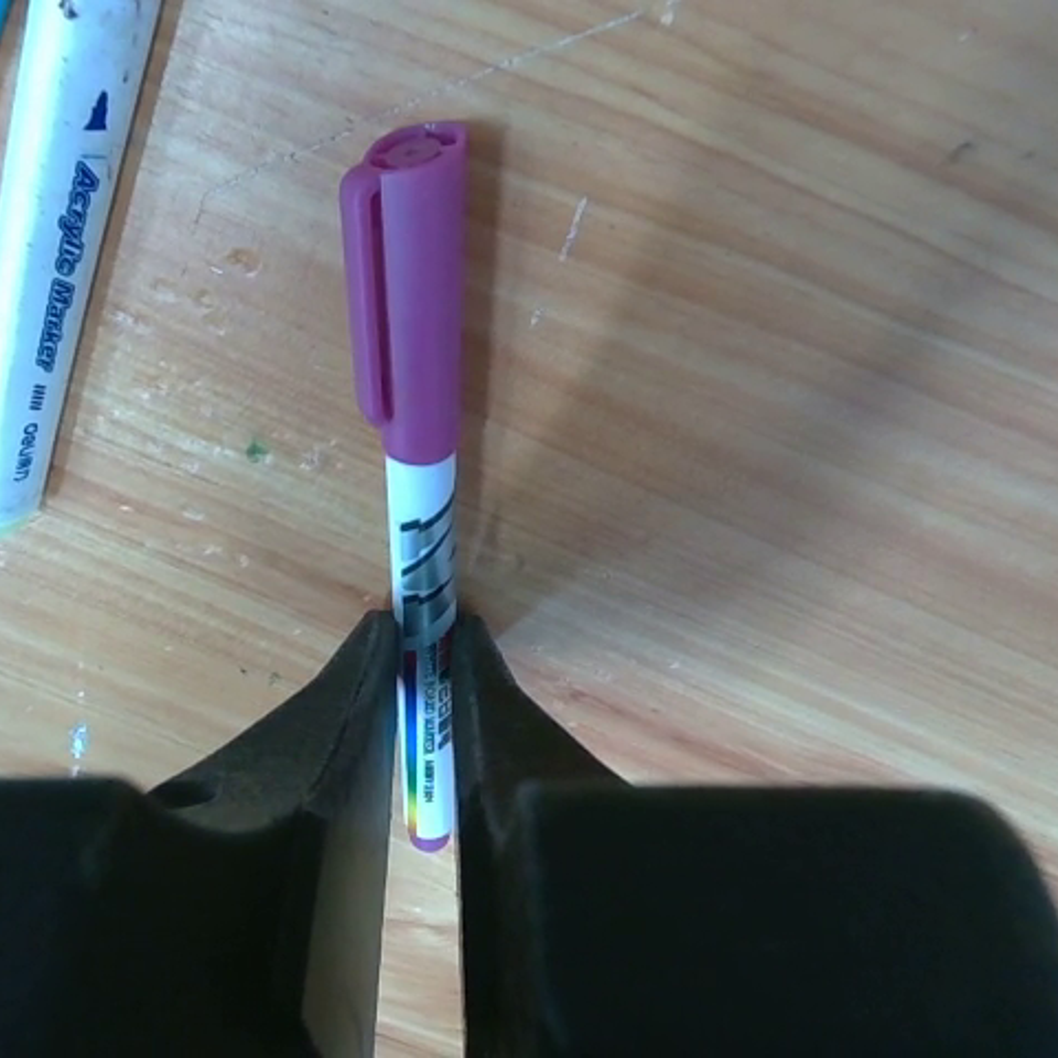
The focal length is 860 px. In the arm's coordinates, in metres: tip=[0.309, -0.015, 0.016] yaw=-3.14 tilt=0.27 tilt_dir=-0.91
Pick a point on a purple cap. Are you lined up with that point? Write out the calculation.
Purple cap: at (404, 199)
Going straight down, the gripper lands at: (429, 624)
Error right in the picture ~ 0.000 m
Error up in the picture ~ 0.076 m
Picture right, in the arm's axes = (cos(yaw), sin(yaw)) = (cos(-3.14), sin(-3.14)) = (-1.000, -0.002)
Picture up, in the arm's axes = (-sin(yaw), cos(yaw)) = (0.002, -1.000)
Move = error right * picture right + error up * picture up = 0.000 * (-1.000, -0.002) + 0.076 * (0.002, -1.000) = (0.000, -0.076) m
Goal = tip + move = (0.309, -0.015) + (0.000, -0.076) = (0.309, -0.091) m
Distance to move = sqrt(0.000**2 + (-0.076)**2) = 0.076 m
Lined up (within 0.02 m)? 0.076 >= 0.02, so no
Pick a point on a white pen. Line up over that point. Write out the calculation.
White pen: at (84, 45)
Going straight down, the gripper lands at: (429, 624)
Error right in the picture ~ -0.034 m
Error up in the picture ~ 0.091 m
Picture right, in the arm's axes = (cos(yaw), sin(yaw)) = (cos(-3.14), sin(-3.14)) = (-1.000, -0.002)
Picture up, in the arm's axes = (-sin(yaw), cos(yaw)) = (0.002, -1.000)
Move = error right * picture right + error up * picture up = -0.034 * (-1.000, -0.002) + 0.091 * (0.002, -1.000) = (0.034, -0.091) m
Goal = tip + move = (0.309, -0.015) + (0.034, -0.091) = (0.343, -0.106) m
Distance to move = sqrt(0.034**2 + (-0.091)**2) = 0.097 m
Lined up before moving (within 0.02 m)? 0.097 >= 0.02, so no
